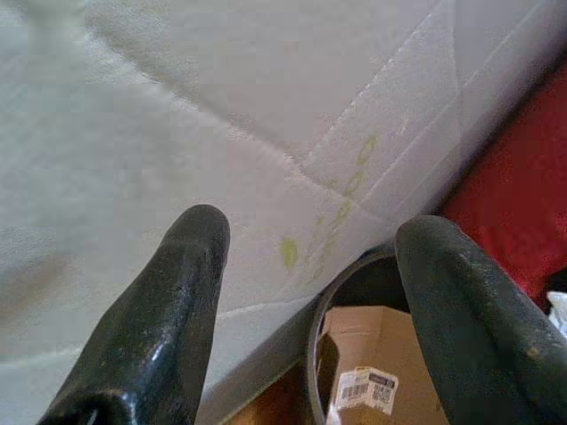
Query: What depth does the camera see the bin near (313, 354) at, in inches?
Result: The camera is 14.2 inches from the bin near (313, 354).
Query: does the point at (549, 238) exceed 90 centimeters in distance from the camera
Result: no
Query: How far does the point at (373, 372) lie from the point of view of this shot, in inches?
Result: Somewhere near 19.2 inches.
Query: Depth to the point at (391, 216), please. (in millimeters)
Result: The depth is 341 millimeters.
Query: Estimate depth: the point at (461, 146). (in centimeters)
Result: Depth: 32.3 centimeters.
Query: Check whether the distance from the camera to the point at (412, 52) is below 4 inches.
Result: no
